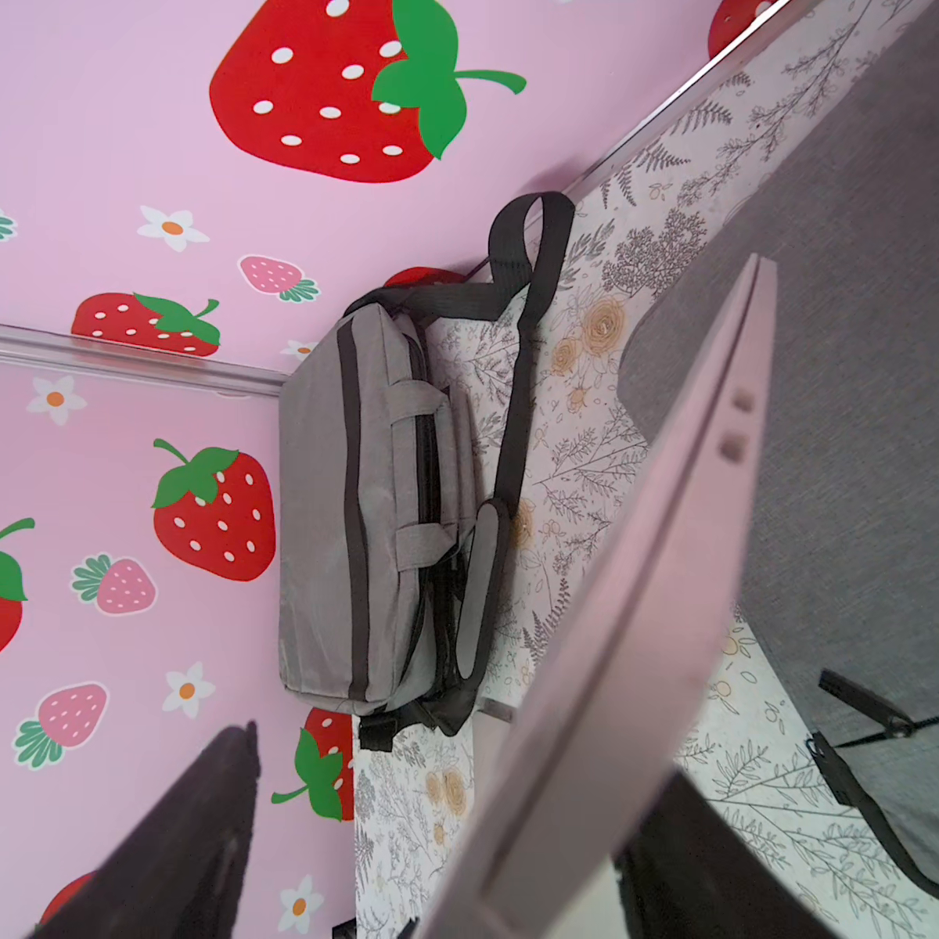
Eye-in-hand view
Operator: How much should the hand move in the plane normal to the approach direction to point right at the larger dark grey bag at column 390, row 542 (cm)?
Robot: Left 3.8cm / down 21.3cm.
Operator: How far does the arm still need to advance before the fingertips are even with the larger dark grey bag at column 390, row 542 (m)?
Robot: 0.371m.
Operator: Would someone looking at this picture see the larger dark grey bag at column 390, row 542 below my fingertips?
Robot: No.
